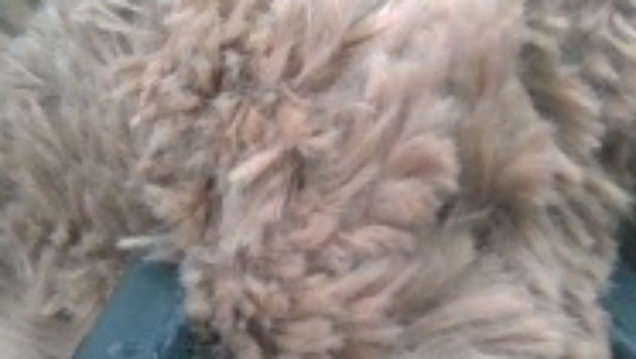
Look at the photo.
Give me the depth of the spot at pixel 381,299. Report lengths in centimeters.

7.6 centimeters

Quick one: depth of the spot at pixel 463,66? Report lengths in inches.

3.1 inches

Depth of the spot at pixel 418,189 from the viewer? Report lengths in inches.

3.0 inches

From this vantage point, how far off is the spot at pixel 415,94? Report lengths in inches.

3.1 inches

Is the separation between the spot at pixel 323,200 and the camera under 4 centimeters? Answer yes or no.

no

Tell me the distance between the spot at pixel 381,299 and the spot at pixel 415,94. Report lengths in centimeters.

2.1 centimeters

